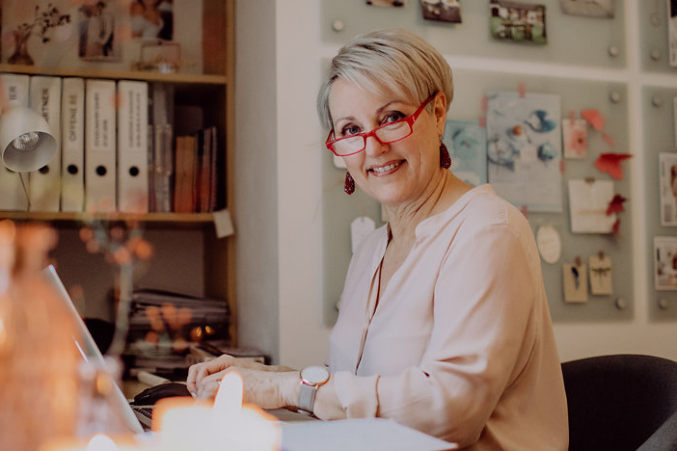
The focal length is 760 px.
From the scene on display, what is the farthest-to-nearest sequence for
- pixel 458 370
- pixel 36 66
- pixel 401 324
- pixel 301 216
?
pixel 36 66 → pixel 301 216 → pixel 401 324 → pixel 458 370

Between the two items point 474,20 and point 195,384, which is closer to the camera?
point 195,384

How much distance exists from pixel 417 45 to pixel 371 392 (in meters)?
0.70

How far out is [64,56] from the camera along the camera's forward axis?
8.11ft

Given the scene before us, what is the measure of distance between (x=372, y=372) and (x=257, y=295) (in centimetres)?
77

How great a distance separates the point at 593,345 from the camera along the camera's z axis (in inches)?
86.8

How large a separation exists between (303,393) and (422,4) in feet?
4.32

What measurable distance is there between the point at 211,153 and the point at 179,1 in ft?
2.14

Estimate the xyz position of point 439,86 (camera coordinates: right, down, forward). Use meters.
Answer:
(0.20, -0.27, 1.52)

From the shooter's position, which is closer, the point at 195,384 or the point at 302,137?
the point at 195,384

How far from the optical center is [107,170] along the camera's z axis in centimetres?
219

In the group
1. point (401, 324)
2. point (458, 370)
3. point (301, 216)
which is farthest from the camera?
point (301, 216)

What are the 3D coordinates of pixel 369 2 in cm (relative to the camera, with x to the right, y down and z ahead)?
(8, -60, 208)

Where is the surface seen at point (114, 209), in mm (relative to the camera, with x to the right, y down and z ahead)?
(-646, -45, 2185)

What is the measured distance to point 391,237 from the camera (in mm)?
1703

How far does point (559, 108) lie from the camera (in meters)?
2.23

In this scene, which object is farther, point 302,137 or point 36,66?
point 36,66

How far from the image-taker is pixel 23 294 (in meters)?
0.45

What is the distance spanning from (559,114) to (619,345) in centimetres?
69

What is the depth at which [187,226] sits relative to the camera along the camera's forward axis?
2.52 m

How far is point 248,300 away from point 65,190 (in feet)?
1.99

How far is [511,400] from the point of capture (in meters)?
1.23

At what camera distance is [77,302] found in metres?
2.43
